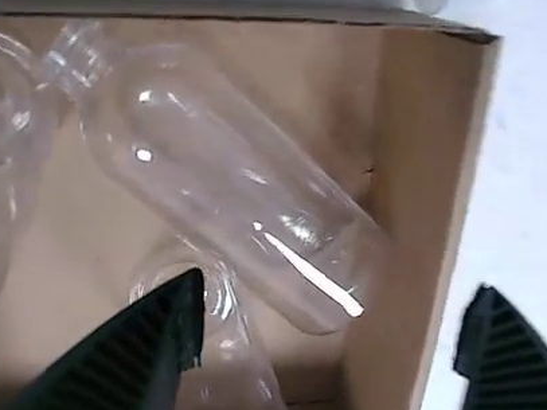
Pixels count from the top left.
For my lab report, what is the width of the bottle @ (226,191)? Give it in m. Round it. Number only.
0.05
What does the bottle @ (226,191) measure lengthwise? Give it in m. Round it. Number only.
0.12
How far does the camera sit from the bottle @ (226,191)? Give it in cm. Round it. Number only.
20
